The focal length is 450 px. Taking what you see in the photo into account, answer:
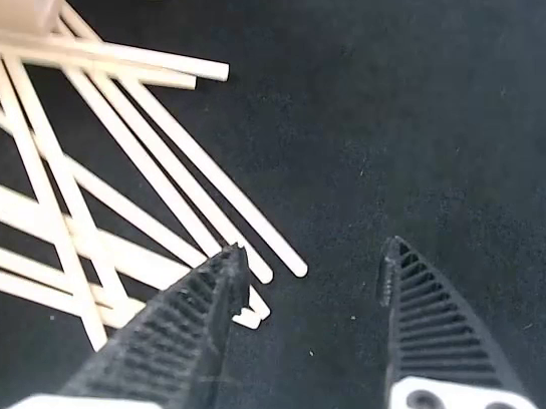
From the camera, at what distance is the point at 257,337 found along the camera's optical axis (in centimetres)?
18.1

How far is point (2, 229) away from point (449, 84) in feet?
0.685

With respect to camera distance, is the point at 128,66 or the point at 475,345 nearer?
the point at 475,345

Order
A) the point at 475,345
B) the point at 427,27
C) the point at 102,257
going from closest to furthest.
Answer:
the point at 475,345
the point at 102,257
the point at 427,27

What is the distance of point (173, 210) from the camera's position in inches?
7.46

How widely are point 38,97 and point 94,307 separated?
91 millimetres

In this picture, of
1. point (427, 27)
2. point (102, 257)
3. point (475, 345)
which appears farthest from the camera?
point (427, 27)

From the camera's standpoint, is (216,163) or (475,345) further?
(216,163)

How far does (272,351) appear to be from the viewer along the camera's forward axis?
0.180 meters

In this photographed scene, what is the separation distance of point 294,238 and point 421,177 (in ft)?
0.222

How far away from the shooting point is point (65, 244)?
0.177 metres

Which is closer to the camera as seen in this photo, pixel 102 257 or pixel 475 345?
pixel 475 345

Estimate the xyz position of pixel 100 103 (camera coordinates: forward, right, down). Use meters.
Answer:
(0.197, -0.072, -0.043)

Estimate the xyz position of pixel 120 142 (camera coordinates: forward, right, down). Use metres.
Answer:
(0.194, -0.063, -0.026)

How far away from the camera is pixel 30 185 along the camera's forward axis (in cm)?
18.5

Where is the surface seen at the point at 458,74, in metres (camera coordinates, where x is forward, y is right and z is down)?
(0.227, 0.095, -0.067)

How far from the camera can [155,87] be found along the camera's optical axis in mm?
203

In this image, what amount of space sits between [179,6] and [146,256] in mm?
118

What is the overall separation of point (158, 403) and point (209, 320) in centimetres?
2.5

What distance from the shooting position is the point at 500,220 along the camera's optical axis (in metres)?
0.208

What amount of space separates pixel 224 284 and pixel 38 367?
0.094 metres

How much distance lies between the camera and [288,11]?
0.731 feet

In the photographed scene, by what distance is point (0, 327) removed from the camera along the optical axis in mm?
170
